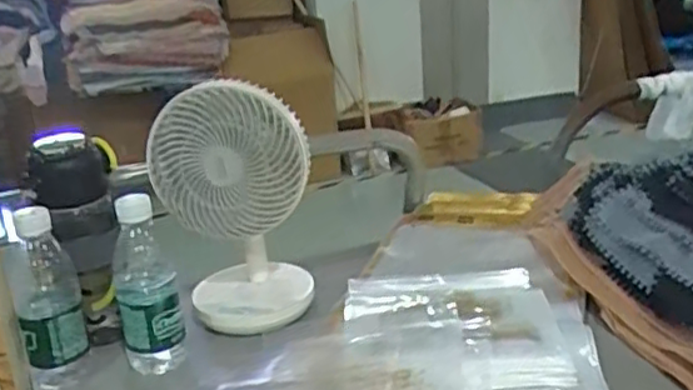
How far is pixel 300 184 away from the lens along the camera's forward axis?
28.91 inches

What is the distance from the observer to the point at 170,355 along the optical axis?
28.61 inches

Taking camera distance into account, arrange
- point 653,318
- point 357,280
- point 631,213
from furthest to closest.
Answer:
point 357,280, point 631,213, point 653,318

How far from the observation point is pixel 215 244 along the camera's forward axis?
76.6 centimetres

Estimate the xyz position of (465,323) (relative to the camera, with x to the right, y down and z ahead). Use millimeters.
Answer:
(111, 119, 684)

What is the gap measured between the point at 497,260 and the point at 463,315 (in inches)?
7.33

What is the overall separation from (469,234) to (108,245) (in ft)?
1.45

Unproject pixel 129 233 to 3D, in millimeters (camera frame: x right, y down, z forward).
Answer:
(-209, 37, 711)

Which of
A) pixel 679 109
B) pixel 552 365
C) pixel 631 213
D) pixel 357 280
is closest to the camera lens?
pixel 552 365

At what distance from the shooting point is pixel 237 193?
741 millimetres

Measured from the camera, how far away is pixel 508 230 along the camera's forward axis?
0.92 meters

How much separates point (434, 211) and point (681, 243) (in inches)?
13.76

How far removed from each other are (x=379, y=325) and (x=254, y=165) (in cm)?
19.5

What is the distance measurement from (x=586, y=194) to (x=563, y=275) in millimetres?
101

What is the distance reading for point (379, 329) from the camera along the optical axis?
0.70 metres

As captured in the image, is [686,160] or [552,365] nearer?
[552,365]

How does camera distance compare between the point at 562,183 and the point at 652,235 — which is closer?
the point at 652,235

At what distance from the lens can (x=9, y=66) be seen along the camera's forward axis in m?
2.46

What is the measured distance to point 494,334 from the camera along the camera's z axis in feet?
2.20

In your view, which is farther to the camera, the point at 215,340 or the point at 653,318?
the point at 215,340

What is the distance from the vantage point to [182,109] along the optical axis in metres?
0.69

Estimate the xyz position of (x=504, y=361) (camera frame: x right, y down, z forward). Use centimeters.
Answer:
(13.6, 14.3, 63.3)

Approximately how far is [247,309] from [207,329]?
0.153ft
